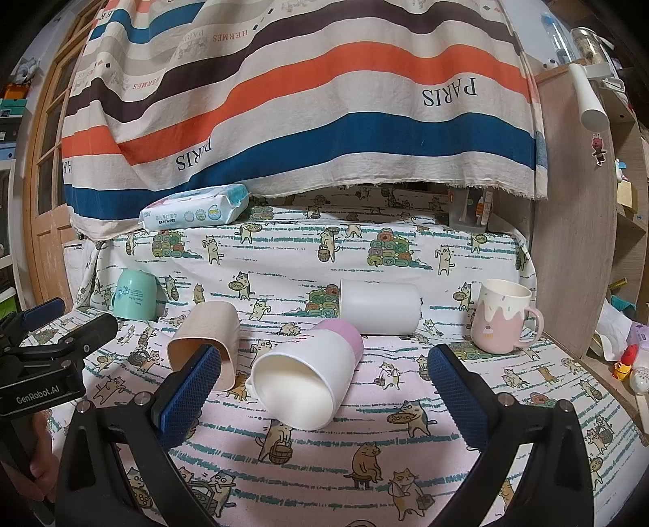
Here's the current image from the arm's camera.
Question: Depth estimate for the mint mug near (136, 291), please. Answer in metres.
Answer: It's about 0.352 metres away.

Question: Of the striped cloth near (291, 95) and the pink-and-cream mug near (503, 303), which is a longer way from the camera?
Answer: The striped cloth is the farther one.

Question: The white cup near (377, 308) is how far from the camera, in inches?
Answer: 12.7 inches.

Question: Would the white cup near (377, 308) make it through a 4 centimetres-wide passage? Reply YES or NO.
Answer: NO

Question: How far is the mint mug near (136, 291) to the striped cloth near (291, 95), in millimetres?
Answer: The distance is about 440 millimetres.

